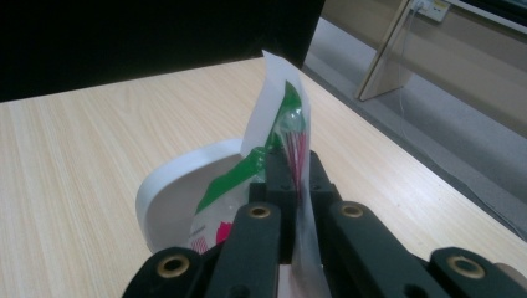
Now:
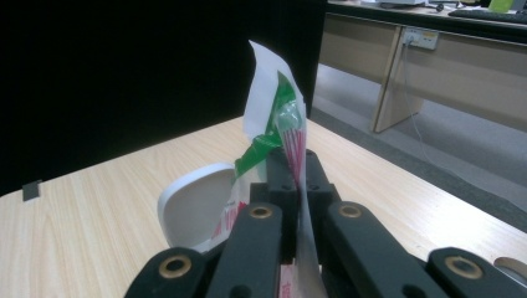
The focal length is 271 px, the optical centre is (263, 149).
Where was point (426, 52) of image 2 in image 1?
[432, 24]
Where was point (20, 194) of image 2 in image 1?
out of view
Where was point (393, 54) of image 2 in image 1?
[397, 19]
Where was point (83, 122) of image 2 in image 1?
[32, 34]
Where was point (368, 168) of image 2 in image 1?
[372, 145]
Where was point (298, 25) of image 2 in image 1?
out of view
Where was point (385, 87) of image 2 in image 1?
[380, 54]
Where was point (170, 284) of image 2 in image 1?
on the gripper
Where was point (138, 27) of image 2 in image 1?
out of view
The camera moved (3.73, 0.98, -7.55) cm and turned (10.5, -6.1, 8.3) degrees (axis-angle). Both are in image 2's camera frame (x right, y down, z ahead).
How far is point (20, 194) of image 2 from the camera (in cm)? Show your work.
In image 1: out of view, so can't triangulate
Estimated depth ≈ 43.6 cm
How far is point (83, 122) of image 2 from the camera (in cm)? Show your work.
In image 1: (32, 34)
Lens distortion: small
With the camera's turn undone = (32, 34) rotated by (-10.5, 6.1, -8.3) degrees = (78, 123)
Disparity in x = 78 − 83 = -5 px, too small to triangulate
Estimated depth ≈ 70.7 cm
